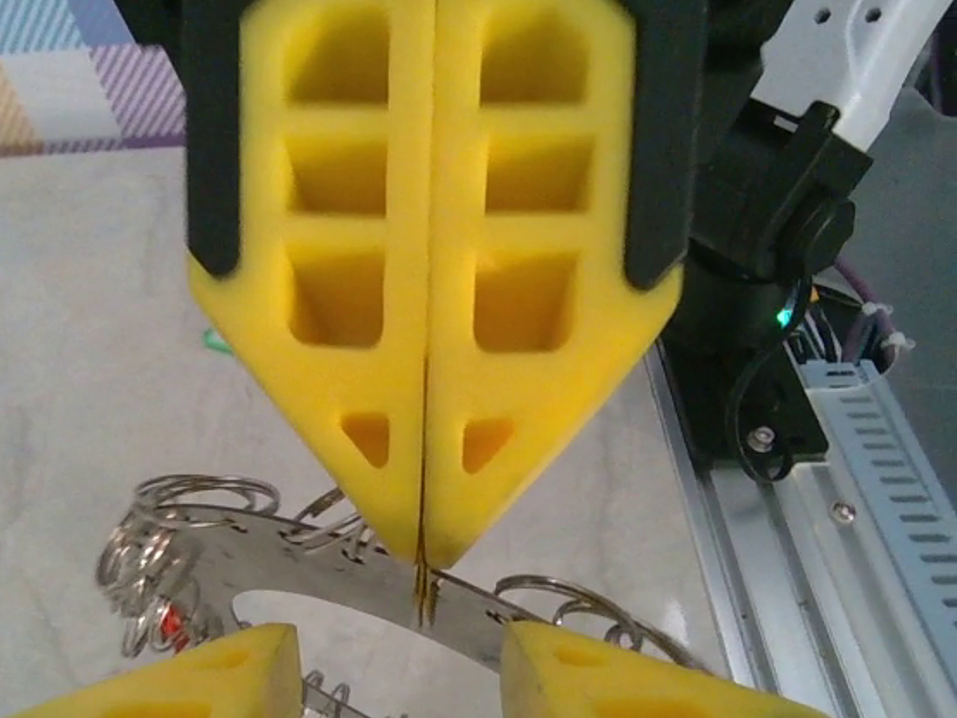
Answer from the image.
Along the tool axis, the grey slotted rail @ (871,487) sits beyond the tool tip by 223 mm.
For alignment with the grey slotted rail @ (871,487), the direction of travel is right.
